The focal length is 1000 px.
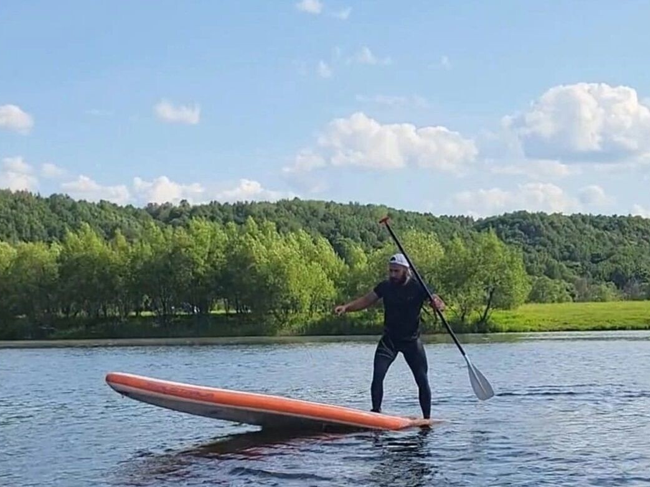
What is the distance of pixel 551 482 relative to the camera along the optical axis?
12.7 m

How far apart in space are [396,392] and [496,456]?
1072 cm

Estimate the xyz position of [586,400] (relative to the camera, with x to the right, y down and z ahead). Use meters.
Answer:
(5.77, 3.47, 22.19)

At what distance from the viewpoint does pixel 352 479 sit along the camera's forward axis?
42.9 feet

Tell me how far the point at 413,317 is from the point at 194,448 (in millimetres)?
4388

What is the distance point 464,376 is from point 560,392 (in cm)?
617

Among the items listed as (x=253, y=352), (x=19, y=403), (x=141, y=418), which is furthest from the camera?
(x=253, y=352)

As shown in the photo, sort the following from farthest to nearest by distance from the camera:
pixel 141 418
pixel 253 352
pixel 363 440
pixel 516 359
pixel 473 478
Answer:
pixel 253 352 > pixel 516 359 > pixel 141 418 > pixel 363 440 > pixel 473 478

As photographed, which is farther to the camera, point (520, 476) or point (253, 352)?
point (253, 352)

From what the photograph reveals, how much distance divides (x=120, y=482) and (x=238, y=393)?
3.78 m

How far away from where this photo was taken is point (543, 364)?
120 ft

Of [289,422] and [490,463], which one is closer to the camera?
[490,463]

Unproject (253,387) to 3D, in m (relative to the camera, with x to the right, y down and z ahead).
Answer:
(-2.05, 4.11, 28.60)

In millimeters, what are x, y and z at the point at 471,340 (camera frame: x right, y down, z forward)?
(10242, 6788, 70112)

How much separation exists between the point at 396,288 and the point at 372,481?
200 inches

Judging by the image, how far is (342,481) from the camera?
513 inches

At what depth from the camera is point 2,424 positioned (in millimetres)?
20634

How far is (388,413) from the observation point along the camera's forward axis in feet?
63.9

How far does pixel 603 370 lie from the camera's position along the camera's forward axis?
32.1 m

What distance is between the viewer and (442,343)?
208 feet

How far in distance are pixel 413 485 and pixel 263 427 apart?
5.41 metres

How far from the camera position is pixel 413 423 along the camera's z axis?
1753 centimetres

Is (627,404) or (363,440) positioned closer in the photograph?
(363,440)
